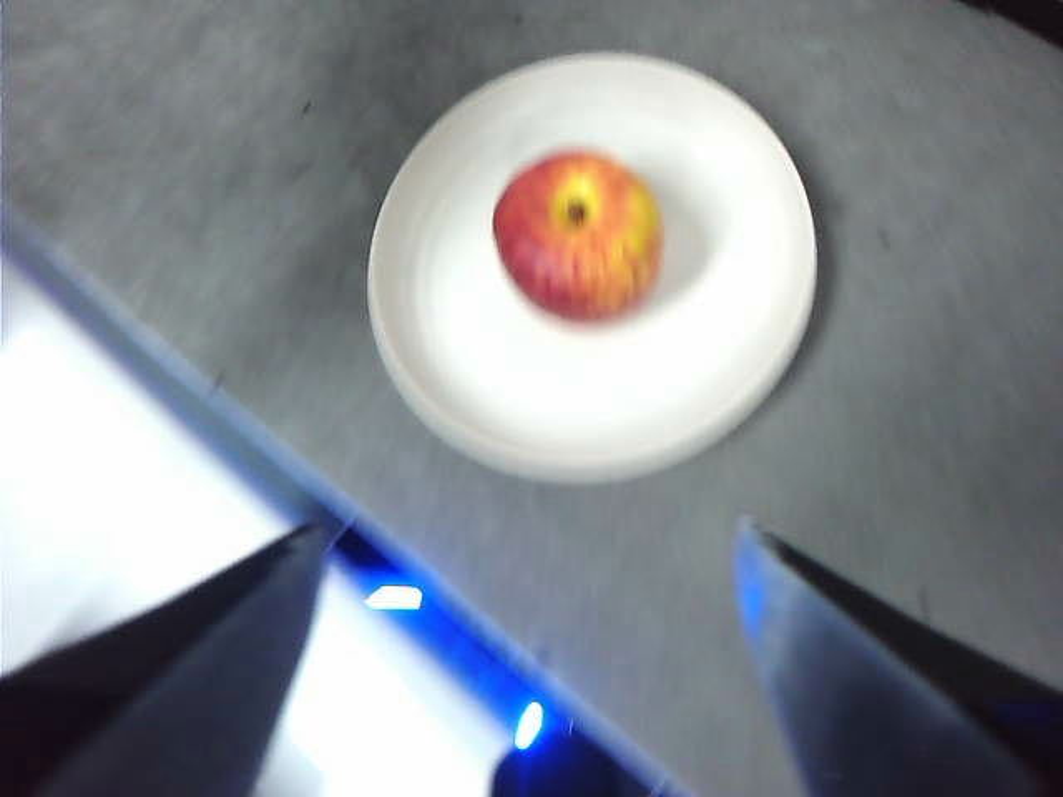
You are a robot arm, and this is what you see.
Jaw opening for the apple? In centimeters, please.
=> Looks like 6.5 cm.
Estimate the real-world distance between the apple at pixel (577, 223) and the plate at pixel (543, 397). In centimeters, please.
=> Approximately 8.9 cm.
